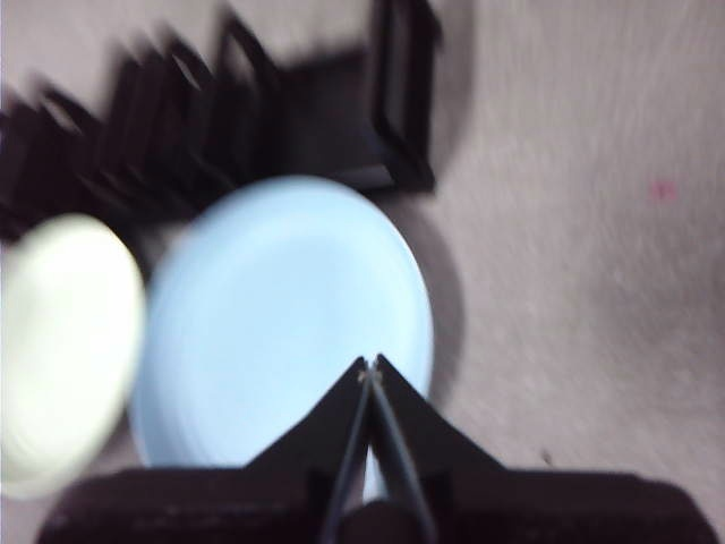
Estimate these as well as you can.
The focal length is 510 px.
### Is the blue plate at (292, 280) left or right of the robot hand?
Left

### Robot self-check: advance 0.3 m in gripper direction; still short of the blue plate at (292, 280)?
Nope

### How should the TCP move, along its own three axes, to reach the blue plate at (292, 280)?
Left: 0.050 m / down: 0.051 m / forward: 0.185 m

